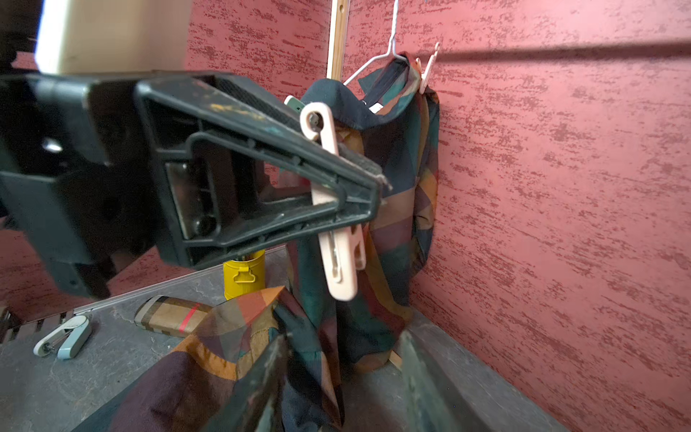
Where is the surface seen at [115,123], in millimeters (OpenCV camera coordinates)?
(-62, -22, 66)

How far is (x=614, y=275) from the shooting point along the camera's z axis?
0.348 metres

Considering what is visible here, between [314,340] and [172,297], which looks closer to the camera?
[314,340]

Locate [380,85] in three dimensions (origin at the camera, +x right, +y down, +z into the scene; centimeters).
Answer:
(6.3, -18.6, 38.5)

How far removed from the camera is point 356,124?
0.310m

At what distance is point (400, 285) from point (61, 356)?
595 millimetres

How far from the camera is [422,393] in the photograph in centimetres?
6.9

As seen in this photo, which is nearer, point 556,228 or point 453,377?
point 556,228

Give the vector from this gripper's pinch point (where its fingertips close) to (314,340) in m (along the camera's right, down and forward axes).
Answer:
(-0.033, 0.095, 0.199)

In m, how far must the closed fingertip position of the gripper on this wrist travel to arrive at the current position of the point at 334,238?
0.041

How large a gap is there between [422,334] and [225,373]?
424 millimetres

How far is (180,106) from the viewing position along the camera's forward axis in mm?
72

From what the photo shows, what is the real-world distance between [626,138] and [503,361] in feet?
1.352

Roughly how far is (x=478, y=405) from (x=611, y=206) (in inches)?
14.52

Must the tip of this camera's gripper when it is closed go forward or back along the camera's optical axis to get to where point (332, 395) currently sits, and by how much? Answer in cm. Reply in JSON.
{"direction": "forward", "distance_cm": 18.3}

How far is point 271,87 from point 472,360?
0.755 m

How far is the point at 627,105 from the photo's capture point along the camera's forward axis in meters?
0.313

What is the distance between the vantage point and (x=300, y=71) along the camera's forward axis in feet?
2.154

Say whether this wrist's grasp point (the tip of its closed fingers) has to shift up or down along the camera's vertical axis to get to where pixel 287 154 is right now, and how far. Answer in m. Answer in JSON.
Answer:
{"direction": "up", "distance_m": 0.069}

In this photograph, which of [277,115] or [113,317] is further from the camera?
[113,317]

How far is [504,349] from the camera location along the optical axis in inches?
19.04

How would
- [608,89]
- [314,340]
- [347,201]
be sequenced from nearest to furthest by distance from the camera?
[347,201], [314,340], [608,89]

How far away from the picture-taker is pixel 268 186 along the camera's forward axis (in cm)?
12.7

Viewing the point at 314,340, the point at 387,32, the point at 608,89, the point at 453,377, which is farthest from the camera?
the point at 387,32

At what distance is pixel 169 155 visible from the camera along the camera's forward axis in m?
0.078

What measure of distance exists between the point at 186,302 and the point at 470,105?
0.661 m

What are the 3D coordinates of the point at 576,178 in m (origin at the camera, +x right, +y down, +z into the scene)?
(0.352, -0.046, 0.362)
